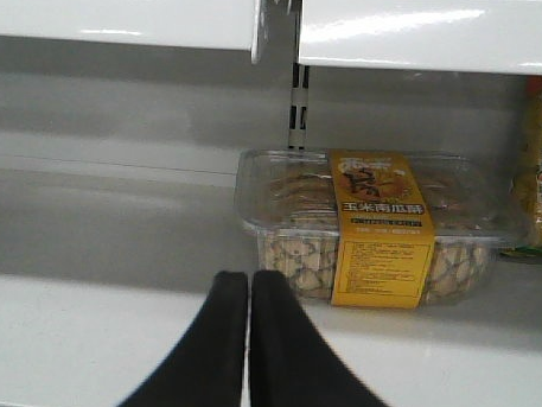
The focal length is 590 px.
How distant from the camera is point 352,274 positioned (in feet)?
1.59

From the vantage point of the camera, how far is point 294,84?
633mm

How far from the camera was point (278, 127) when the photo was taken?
65.9 cm

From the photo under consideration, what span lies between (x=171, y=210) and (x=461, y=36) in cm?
47.7

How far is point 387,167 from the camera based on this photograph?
550 mm

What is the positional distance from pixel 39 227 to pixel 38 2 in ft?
1.33

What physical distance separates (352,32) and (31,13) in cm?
14.5

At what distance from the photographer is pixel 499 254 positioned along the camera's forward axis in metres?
0.60

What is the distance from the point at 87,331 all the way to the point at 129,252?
0.12 m

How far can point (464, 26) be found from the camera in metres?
0.22

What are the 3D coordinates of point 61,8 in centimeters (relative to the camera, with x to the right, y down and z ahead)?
(-9.4, -8.8, 25.8)

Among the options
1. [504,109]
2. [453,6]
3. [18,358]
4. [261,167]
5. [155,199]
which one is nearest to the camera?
[453,6]

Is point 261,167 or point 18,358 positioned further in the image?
point 261,167

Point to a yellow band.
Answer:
(376, 228)

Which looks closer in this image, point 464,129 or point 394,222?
point 394,222

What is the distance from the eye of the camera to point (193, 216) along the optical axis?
2.126ft

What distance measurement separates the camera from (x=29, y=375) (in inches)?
17.43

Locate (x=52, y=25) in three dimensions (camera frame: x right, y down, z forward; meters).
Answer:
(-0.099, -0.081, 0.260)
